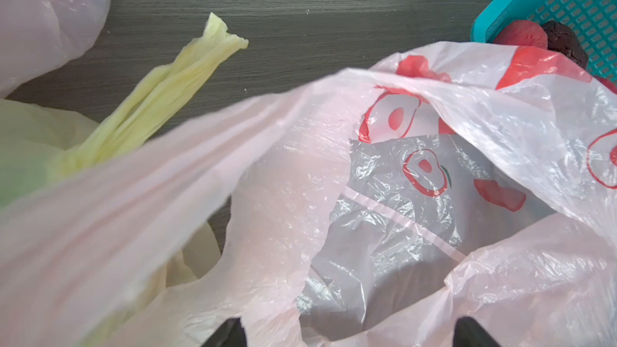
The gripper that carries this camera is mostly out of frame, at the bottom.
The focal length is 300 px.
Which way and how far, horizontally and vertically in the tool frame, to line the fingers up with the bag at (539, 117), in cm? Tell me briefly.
You'd move 11.9 centimeters right and 3.3 centimeters up.
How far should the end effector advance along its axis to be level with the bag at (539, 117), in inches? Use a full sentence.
The forward distance from the fingertips along the approach axis to the bag at (539, 117) is 4.4 inches.
